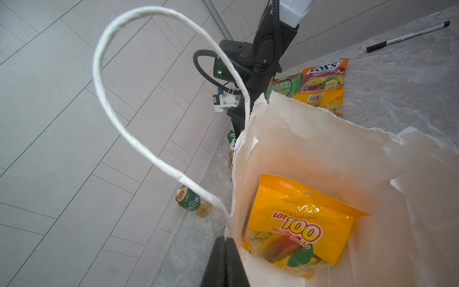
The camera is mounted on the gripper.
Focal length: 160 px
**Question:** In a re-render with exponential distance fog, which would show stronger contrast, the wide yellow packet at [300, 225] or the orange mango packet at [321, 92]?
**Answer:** the wide yellow packet

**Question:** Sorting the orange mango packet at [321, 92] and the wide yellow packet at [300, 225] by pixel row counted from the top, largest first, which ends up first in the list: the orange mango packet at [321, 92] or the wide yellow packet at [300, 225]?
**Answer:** the wide yellow packet

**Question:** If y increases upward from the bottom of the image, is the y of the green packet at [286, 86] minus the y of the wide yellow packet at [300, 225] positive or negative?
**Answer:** positive

